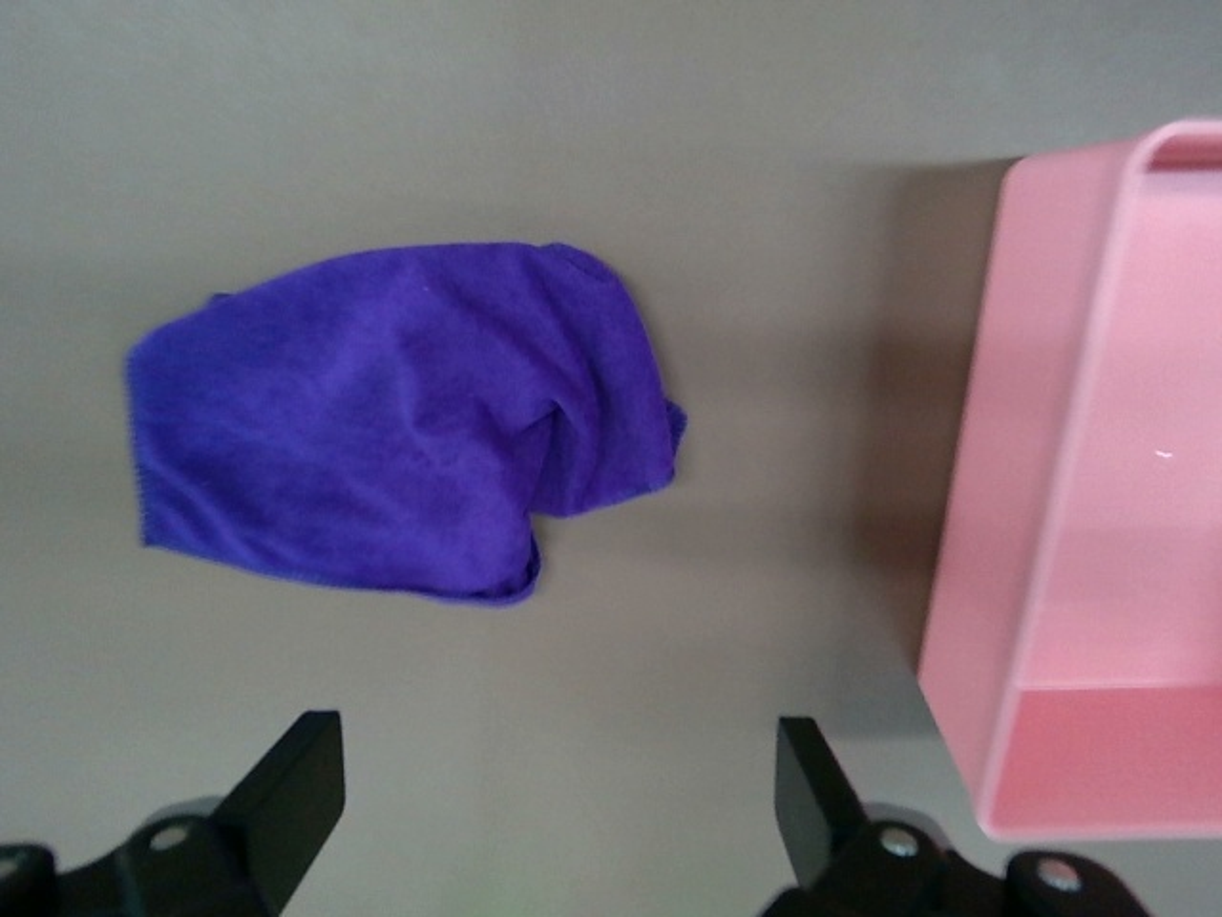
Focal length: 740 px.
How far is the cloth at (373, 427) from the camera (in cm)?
37.9
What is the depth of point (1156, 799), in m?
0.375
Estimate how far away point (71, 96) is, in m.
0.320
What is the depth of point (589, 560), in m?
0.413
